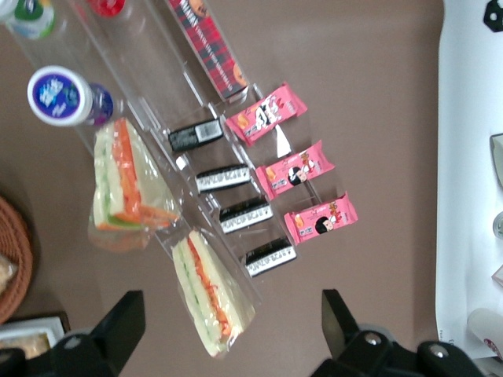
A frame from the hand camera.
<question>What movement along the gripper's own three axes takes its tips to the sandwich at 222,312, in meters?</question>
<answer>0.027 to the left, 0.107 down and 0.170 forward</answer>
